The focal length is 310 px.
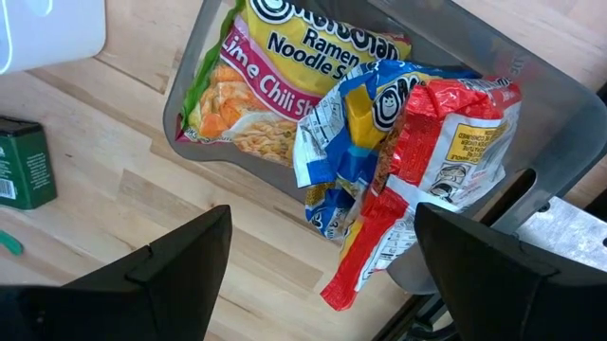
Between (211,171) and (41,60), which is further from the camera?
(211,171)

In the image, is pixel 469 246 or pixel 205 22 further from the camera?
pixel 205 22

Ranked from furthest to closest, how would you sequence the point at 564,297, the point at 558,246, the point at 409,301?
the point at 409,301, the point at 558,246, the point at 564,297

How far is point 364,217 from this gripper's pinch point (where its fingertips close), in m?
0.039

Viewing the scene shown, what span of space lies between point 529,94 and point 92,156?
36.8 centimetres

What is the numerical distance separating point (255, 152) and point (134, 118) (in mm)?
150

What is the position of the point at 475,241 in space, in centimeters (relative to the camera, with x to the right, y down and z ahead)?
(4.7, 1.9, 8.2)

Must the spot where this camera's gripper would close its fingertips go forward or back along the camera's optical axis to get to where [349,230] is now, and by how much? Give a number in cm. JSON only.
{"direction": "forward", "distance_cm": 4.6}

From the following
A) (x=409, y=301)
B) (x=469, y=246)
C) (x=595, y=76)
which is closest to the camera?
(x=469, y=246)

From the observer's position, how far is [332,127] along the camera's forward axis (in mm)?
156

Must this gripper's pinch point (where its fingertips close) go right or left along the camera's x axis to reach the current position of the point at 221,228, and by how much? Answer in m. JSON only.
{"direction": "left", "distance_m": 0.035}

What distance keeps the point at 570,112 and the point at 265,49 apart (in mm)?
202

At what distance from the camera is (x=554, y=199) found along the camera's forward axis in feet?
0.726

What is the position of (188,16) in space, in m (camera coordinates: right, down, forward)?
(-0.085, -0.115, 0.231)

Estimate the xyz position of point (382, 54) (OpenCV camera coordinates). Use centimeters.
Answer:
(4.7, -6.7, 17.9)

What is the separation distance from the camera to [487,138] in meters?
0.107

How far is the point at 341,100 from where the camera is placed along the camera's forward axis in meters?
0.136

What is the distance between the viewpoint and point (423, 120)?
10.9cm

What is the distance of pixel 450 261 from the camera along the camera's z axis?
93 mm

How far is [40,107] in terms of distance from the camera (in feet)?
0.935

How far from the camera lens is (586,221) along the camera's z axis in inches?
8.77

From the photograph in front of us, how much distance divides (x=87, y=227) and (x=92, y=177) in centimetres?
6.6

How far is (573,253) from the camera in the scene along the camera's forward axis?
0.234 m

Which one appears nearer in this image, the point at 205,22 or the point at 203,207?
the point at 205,22

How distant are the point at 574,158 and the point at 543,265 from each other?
0.645 feet

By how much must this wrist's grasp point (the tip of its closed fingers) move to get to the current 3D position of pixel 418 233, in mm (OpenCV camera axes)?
(33, 6, 6)

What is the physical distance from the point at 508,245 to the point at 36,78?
365 mm
